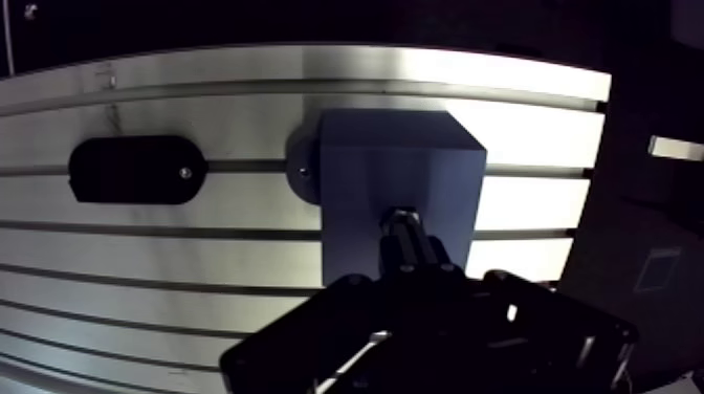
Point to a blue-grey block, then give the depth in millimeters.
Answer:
(398, 168), 172 millimeters

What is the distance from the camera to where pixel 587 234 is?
4.638 feet

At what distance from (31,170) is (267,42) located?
0.704ft

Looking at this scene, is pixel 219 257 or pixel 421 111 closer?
pixel 421 111

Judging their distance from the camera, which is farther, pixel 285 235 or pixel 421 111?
pixel 285 235

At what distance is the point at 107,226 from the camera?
273 mm

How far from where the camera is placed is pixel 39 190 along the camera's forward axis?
25.2 cm

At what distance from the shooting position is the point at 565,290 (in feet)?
5.050

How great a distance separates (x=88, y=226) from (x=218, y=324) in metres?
0.132

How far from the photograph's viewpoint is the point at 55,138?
234mm

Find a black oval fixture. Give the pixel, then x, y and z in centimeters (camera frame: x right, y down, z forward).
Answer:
[131,169], at (-13.3, -2.1, 23.5)

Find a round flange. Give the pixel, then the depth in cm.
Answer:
(302, 173), 23.9 cm

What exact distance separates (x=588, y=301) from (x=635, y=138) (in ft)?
2.617

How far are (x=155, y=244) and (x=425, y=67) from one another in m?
0.221

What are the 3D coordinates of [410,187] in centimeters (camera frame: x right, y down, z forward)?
(3.2, -0.6, 17.6)

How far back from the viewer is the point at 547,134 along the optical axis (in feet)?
0.779

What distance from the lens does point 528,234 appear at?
277mm

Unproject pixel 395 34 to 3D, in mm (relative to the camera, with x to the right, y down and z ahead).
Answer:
(34, -96, 215)

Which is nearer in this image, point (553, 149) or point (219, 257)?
point (553, 149)

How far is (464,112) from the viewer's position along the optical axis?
23.2 centimetres
